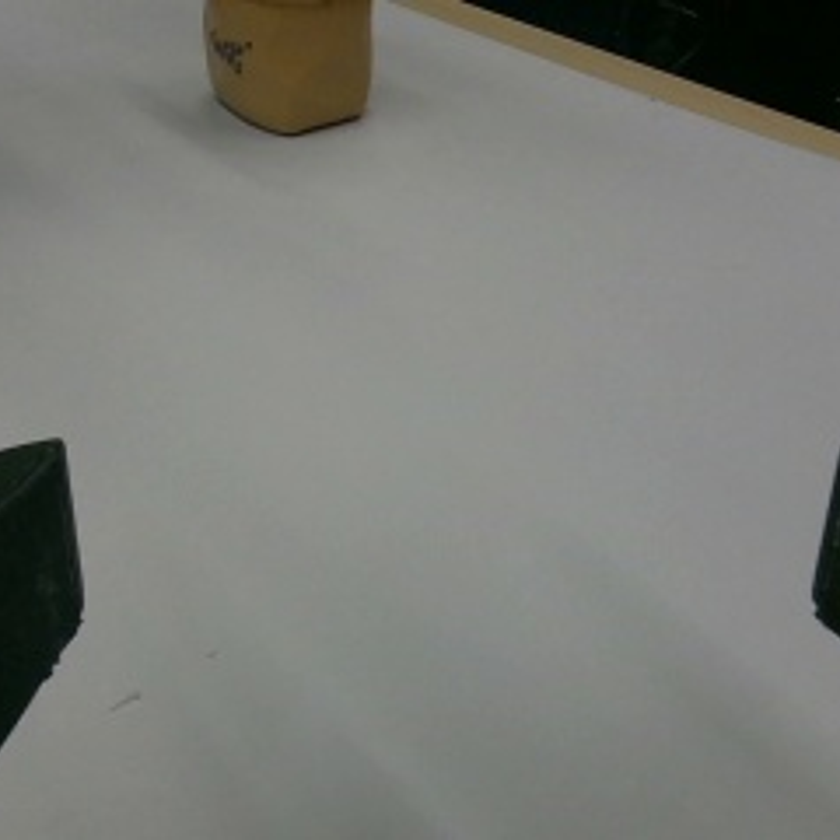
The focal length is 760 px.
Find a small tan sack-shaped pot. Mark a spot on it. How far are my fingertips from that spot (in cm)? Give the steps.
Where the fingertips would meet: at (440, 463), depth ≈ 11.2 cm
Small tan sack-shaped pot: at (285, 43), depth ≈ 32.6 cm
Forward = object depth - fingertip depth = 32.6 - 11.2 = 21.4 cm
Right of the fingertips ≈ -5.0 cm
Down from the fingertips ≈ -16.8 cm
Distance = √(forward² + right² + down²) = √(21.4² + (-5.0)² + (-16.8)²) = 27.7 cm
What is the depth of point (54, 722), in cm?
15.2
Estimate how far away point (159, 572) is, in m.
0.179
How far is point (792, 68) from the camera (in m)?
1.646
